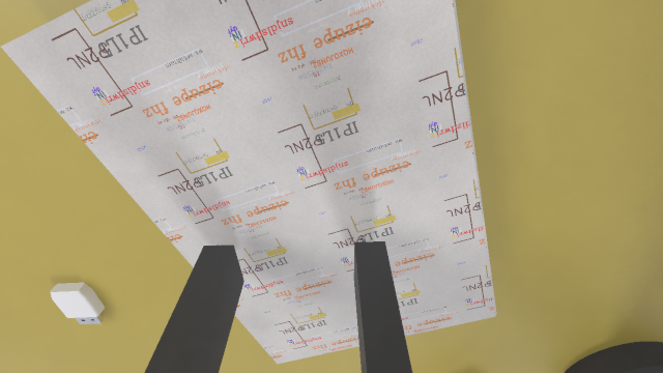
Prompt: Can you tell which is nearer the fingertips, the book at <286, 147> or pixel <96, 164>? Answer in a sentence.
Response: Looking at the book at <286, 147> and pixel <96, 164>, the one closer to the robot's fingers is the book at <286, 147>.

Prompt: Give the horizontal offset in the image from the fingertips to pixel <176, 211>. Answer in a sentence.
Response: I need to move sideways to line up with pixel <176, 211>, and the move is 5.0 centimetres left.

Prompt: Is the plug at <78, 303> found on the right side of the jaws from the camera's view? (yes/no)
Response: no

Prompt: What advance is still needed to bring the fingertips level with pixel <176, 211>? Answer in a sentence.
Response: Looking down the gripper's axis, the fingertips are behind pixel <176, 211> by 1.0 centimetres.

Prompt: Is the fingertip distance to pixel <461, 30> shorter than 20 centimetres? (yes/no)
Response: yes

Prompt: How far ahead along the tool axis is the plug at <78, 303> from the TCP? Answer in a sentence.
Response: The axial distance from the jaws to the plug at <78, 303> is 2.3 centimetres.

